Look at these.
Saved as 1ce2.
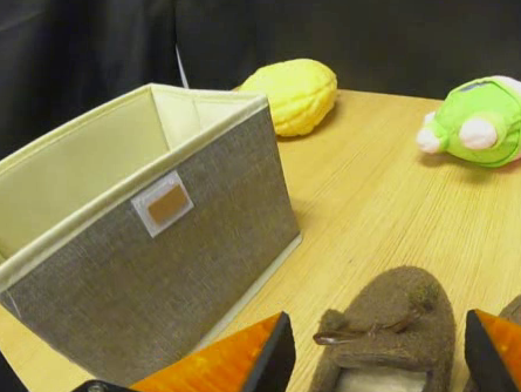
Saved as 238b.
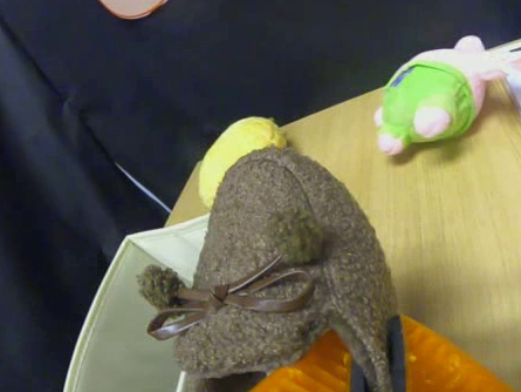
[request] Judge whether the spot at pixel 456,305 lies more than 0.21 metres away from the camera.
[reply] Yes
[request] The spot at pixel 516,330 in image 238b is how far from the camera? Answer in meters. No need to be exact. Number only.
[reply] 0.25
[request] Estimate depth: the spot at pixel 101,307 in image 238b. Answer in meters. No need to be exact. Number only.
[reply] 0.35
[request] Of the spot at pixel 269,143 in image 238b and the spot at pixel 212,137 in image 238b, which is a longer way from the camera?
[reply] spot at pixel 212,137 in image 238b
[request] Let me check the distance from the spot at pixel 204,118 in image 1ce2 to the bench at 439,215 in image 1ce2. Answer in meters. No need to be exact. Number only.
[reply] 0.27
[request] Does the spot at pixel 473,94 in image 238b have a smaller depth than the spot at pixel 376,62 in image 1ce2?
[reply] Yes
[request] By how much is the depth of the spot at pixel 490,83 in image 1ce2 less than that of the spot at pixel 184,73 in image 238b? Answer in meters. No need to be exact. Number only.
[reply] 0.46
